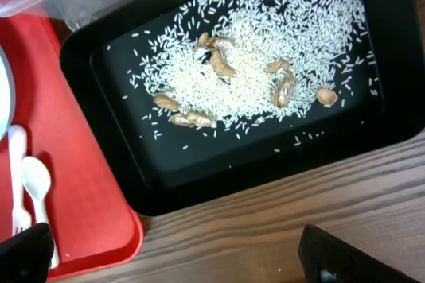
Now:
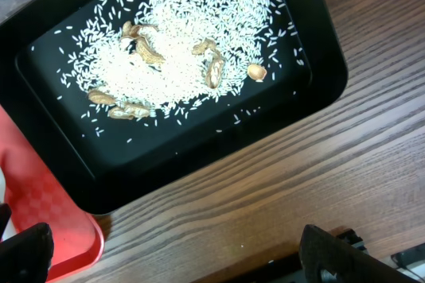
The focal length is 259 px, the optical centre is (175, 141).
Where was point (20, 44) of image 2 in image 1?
[97, 42]
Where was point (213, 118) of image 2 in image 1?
[274, 136]
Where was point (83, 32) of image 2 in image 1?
[159, 37]
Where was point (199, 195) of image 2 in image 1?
[244, 212]
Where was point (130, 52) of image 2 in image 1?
[203, 62]
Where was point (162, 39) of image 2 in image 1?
[237, 53]
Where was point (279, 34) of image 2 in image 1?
[356, 62]
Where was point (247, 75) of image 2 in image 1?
[316, 99]
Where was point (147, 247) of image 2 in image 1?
[182, 255]
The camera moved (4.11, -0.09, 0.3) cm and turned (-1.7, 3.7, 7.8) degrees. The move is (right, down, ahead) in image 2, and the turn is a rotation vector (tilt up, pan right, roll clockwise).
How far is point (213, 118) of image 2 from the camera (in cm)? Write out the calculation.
In image 1: (274, 136)
Lens distortion: small
With the camera's turn undone = (274, 136) rotated by (1.7, -3.7, -7.8) degrees = (253, 117)
Disparity in x = 253 − 213 = 40 px
Pixels from centre = 253 − 175 = 78 px
Depth = (focal length × move right − pixels from centre × move ahead) ÷ disparity = (259 × 4.11 − 78 × 0.3) ÷ 40 = (1064.49 − 23.4) ÷ 40 = 1041.09 ÷ 40 = 26.0 cm
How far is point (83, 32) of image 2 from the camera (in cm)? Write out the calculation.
In image 1: (159, 37)
Lens distortion: small
With the camera's turn undone = (159, 37) rotated by (1.7, -3.7, -7.8) degrees = (127, 31)
Disparity in x = 127 − 83 = 44 px
Pixels from centre = 127 − 175 = -48 px
Depth = (focal length × move right − pixels from centre × move ahead) ÷ disparity = (259 × 4.11 − (-48) × 0.3) ÷ 44 = (1064.49 − (-14.4)) ÷ 44 = 1078.89 ÷ 44 = 24.5 cm
